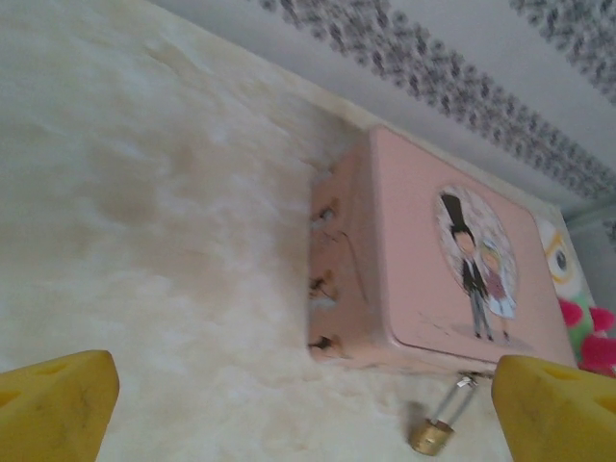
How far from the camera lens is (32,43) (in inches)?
10.05

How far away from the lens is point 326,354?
27.4 centimetres

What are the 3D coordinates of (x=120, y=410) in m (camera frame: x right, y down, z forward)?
(-0.099, 0.097, 0.206)

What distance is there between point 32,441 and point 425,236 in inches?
10.18

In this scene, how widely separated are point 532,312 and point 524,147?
1.128ft

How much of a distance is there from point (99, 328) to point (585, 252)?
85.9 centimetres

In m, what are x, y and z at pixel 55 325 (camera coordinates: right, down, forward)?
(-0.134, 0.050, 0.204)

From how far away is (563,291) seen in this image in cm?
42.5

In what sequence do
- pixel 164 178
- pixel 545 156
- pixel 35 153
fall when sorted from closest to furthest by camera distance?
pixel 35 153, pixel 164 178, pixel 545 156

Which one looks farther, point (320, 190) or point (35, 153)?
point (320, 190)

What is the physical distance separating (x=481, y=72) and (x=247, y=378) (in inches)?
16.74

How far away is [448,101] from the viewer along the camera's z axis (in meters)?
0.481

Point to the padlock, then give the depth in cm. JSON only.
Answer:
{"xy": [432, 436], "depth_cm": 29.9}

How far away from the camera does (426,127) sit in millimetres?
519

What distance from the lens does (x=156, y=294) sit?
0.241 meters

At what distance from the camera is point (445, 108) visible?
19.35 inches

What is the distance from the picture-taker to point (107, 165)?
0.254 meters

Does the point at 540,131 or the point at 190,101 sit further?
the point at 540,131
